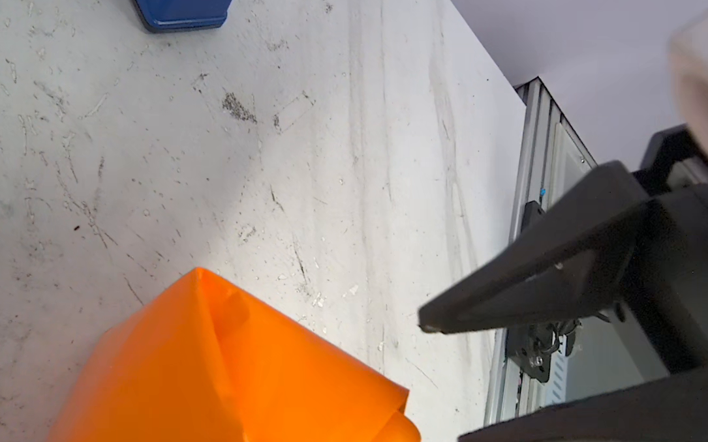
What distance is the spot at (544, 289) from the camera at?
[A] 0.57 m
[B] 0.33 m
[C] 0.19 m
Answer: C
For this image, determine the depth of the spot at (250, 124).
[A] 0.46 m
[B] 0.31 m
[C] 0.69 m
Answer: B
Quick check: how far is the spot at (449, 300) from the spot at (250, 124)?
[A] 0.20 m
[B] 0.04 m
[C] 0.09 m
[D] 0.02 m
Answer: A
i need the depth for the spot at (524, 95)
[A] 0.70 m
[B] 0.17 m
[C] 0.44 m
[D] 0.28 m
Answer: A
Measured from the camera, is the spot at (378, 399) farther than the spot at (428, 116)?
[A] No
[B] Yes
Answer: A
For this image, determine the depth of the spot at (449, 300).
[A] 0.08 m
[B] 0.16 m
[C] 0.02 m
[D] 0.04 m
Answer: B
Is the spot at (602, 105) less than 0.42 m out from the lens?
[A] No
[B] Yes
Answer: A
